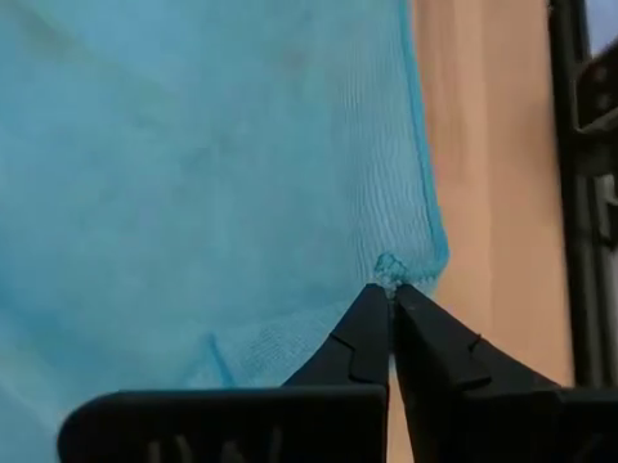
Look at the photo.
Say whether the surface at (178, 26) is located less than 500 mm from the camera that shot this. yes
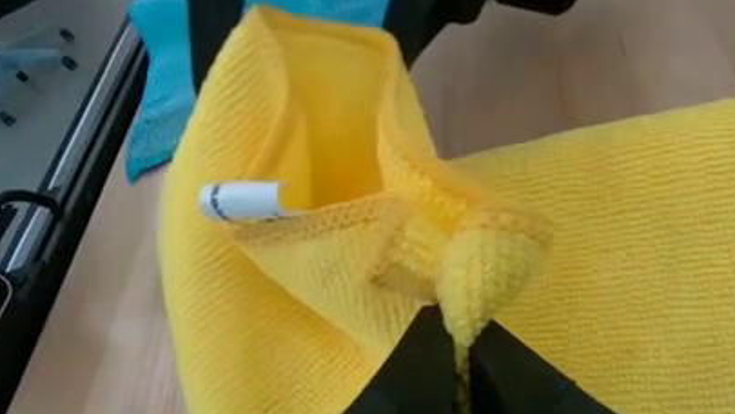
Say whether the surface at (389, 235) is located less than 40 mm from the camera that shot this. no
